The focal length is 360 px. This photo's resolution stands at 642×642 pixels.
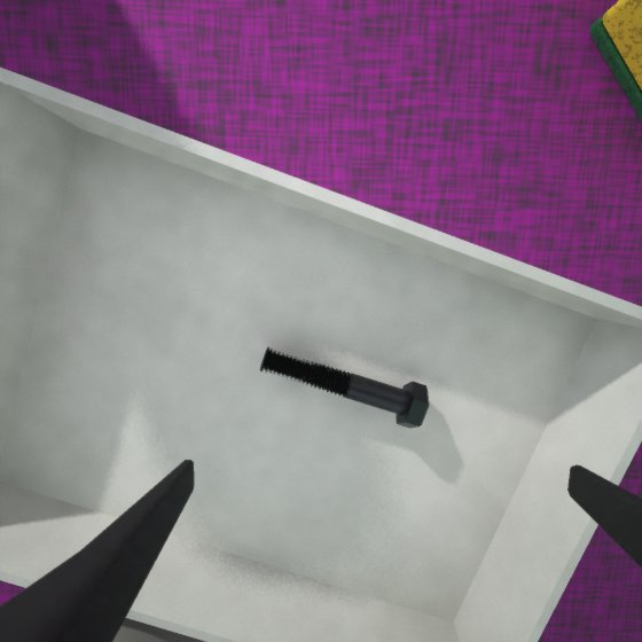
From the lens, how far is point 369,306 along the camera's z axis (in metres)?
0.168

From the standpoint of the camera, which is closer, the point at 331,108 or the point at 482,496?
the point at 331,108

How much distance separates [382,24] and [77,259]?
6.64 inches

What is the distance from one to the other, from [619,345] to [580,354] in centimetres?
2.0

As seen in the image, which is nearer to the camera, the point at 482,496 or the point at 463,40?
the point at 463,40

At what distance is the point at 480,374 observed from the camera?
0.173 metres

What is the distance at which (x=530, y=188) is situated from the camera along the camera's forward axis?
0.163 metres

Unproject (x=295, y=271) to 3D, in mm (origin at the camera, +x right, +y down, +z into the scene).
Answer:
(-12, -23, 165)

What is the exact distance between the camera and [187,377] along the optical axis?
0.172m

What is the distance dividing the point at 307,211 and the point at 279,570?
0.180 meters

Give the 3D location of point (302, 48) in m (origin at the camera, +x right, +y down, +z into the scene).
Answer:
(-0.008, -0.117, 0.154)

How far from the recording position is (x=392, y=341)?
0.558 feet

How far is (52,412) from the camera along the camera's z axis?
175mm

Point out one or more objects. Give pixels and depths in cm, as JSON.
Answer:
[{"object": "tray", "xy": [284, 466], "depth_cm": 17.9}, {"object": "bolt", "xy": [354, 386], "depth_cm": 15.8}]

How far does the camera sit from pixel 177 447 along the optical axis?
0.583 feet

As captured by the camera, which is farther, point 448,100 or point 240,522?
point 240,522

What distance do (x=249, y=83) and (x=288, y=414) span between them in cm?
15.1

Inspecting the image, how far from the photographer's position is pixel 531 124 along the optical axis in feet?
0.522
